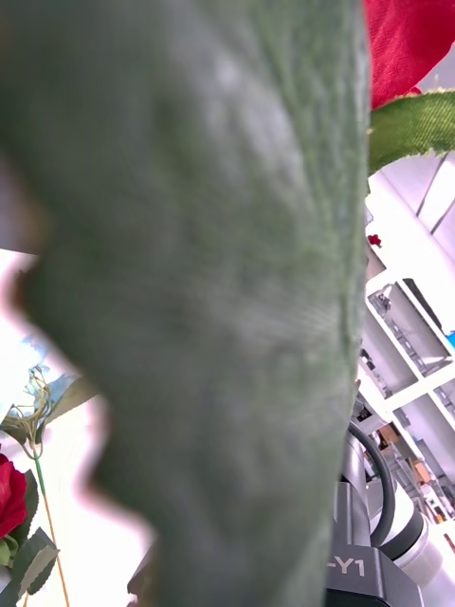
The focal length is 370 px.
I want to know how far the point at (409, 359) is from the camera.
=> Approximately 5033 mm.
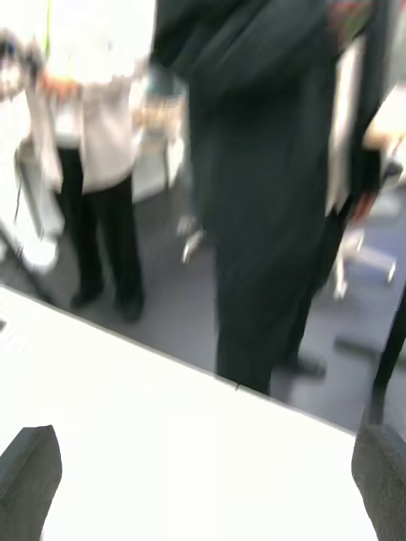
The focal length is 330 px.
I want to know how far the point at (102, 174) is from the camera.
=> Approximately 1338 mm.
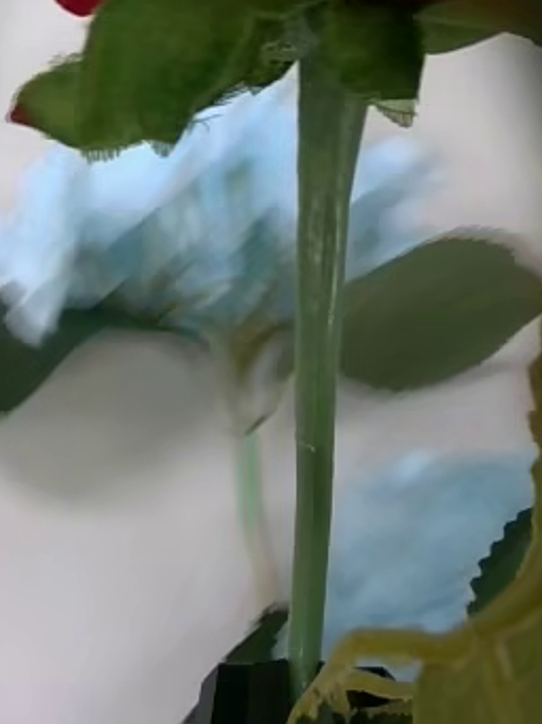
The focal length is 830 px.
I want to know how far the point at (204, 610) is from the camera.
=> Approximately 303 mm.
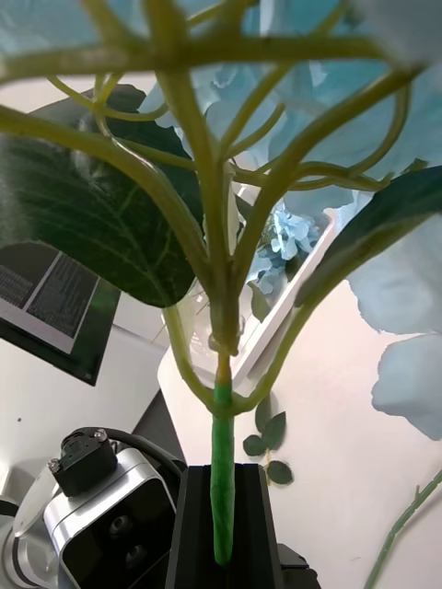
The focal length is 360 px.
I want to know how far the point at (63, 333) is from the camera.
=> Approximately 1401 mm.
